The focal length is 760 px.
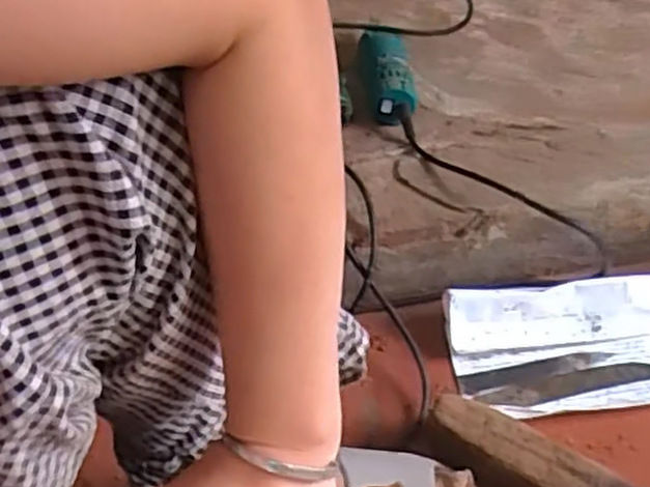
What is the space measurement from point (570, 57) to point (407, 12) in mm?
238

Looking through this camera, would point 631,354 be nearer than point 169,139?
No

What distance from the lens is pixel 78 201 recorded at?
0.916 ft

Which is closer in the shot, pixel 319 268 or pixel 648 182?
pixel 319 268

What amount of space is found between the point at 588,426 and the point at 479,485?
0.124m

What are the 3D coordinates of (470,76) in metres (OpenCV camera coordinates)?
(0.188, -0.216, 0.958)

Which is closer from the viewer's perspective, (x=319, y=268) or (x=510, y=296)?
(x=319, y=268)

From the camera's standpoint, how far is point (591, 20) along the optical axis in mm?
1087

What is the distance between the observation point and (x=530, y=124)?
0.831m

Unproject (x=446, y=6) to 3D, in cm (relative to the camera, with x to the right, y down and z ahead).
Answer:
(17.8, -34.5, 108.1)

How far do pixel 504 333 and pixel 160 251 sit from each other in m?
0.463

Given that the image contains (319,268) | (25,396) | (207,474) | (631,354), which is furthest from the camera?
(631,354)

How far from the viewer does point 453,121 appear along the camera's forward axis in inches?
33.59

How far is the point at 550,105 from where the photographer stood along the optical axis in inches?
35.02

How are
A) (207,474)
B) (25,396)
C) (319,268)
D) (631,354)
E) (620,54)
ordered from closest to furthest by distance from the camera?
(25,396), (319,268), (207,474), (631,354), (620,54)

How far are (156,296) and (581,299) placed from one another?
1.631 feet

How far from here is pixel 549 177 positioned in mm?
740

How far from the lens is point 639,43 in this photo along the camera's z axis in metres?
1.031

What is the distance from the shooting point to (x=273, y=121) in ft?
0.946

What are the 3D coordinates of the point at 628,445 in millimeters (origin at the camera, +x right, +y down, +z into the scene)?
(265, 175, 648)

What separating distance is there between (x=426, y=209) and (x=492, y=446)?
0.228m

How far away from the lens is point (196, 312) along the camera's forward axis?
1.190 ft

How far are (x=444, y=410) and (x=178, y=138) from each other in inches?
15.33
